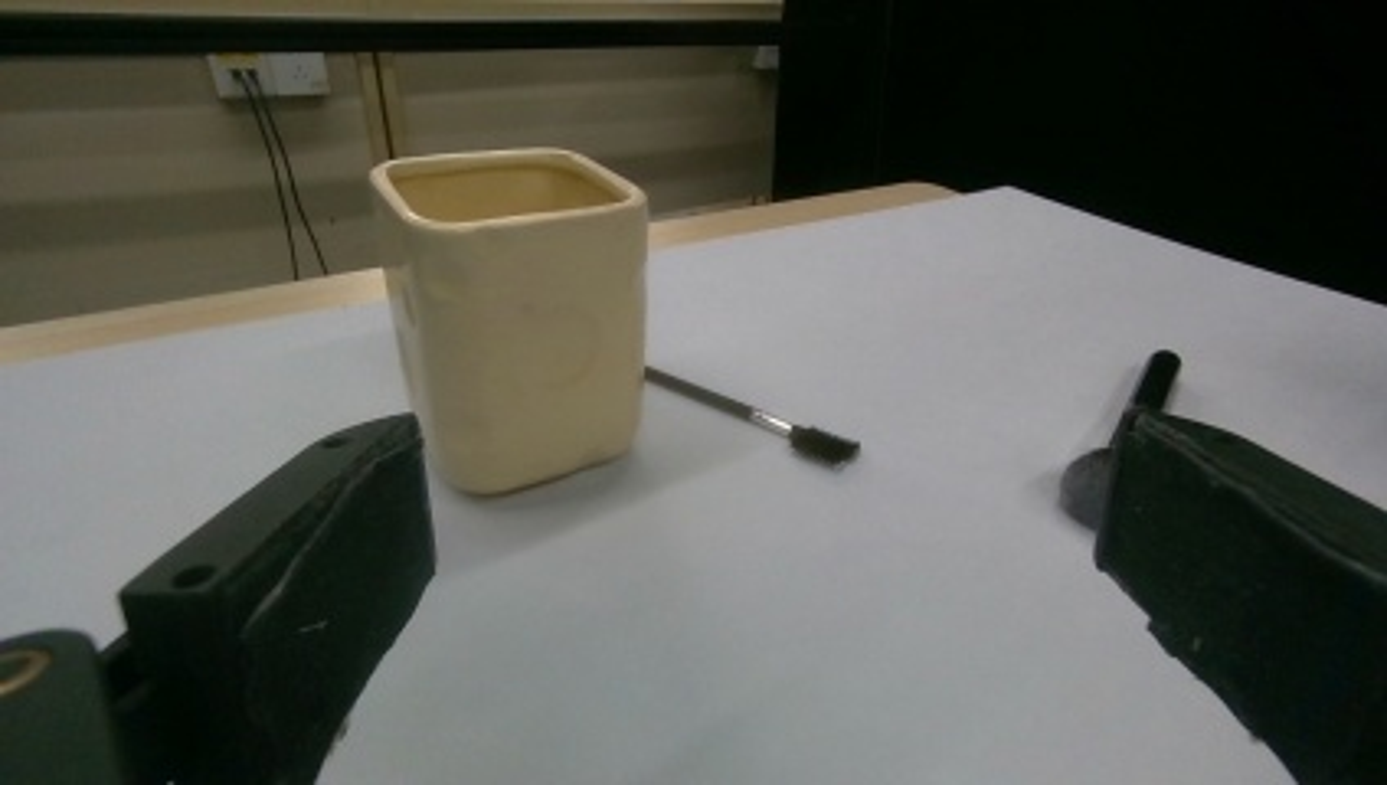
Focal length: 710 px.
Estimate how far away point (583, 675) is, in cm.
20.8
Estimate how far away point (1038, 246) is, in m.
0.54
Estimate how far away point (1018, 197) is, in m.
0.65
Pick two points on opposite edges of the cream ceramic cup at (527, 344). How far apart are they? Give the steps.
True span ≈ 12.9 cm
Edges: (503, 153), (544, 477)
Span in the image = √((544 - 503)² + (477 - 153)²) = 327 px
